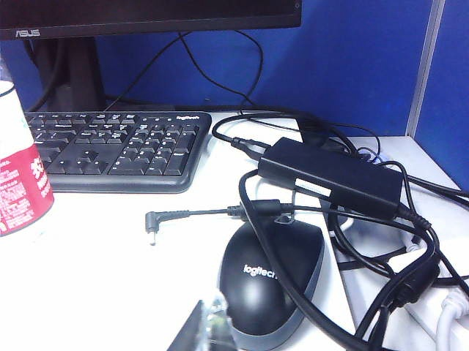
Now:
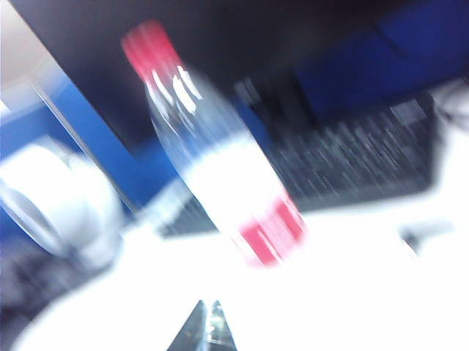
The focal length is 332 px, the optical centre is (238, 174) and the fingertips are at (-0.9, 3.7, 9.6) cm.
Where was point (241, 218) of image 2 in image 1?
out of view
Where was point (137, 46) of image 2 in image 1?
out of view
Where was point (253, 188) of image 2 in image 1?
out of view
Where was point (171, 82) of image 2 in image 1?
out of view
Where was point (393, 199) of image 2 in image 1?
[153, 194]
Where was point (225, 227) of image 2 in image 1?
out of view
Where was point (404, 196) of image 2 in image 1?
[165, 194]
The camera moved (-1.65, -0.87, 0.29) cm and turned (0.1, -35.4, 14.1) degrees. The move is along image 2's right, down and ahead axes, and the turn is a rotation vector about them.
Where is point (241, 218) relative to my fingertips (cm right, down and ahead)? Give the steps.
In image 1: out of view, so can't triangulate
Depth by eye: about 18.4 cm
Right of the camera = (x - centre x) * depth / focal length = (241 - 238) * 18.4 / 332 = 0.2 cm
Down from the camera = (y - centre y) * depth / focal length = (218 - 174) * 18.4 / 332 = 2.4 cm
From the fingertips = (right, down, depth) - fingertips = (0.2, 2.4, 18.4) - (-0.9, 3.7, 9.6) = (1.1, -1.3, 8.8) cm
Between the fingers? no
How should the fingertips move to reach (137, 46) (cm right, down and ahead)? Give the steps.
In image 1: out of view, so can't triangulate
Depth by eye: about 16.6 cm
Right of the camera = (x - centre x) * depth / focal length = (137 - 238) * 16.6 / 332 = -5.1 cm
Down from the camera = (y - centre y) * depth / focal length = (46 - 174) * 16.6 / 332 = -6.4 cm
From the fingertips = (right, down, depth) - fingertips = (-5.1, -6.4, 16.6) - (-0.9, 3.7, 9.6) = (-4.2, -10.1, 7.0) cm
Between the fingers? no
